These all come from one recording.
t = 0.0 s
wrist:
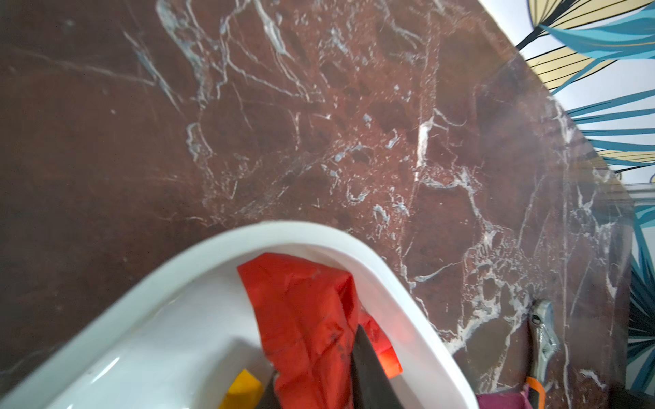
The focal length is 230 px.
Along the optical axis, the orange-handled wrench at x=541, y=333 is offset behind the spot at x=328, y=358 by 7 in.
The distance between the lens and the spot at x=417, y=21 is 7 in.
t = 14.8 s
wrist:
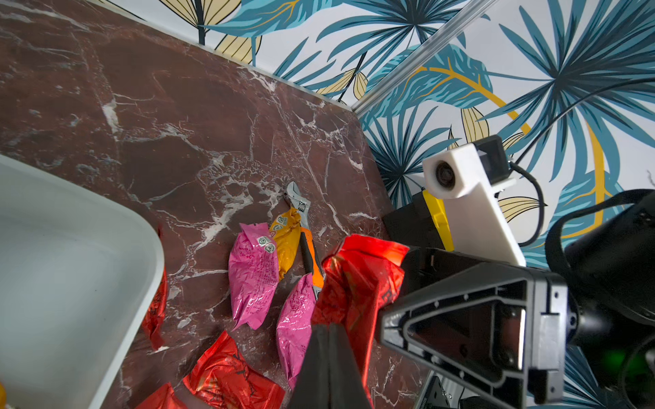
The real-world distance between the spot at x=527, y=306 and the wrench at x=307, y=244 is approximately 12 in.
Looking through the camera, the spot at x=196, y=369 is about 9 in away.
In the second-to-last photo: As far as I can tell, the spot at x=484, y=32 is 9 in from the camera.
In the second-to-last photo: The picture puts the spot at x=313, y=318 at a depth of 3 in.
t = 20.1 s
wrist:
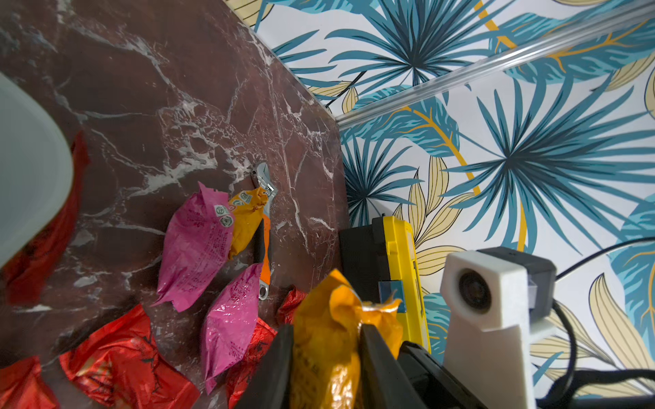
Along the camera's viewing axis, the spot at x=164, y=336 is 9 in out.
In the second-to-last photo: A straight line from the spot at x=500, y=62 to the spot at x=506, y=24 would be 3 in long.
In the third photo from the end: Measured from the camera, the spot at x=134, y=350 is 4 in away.
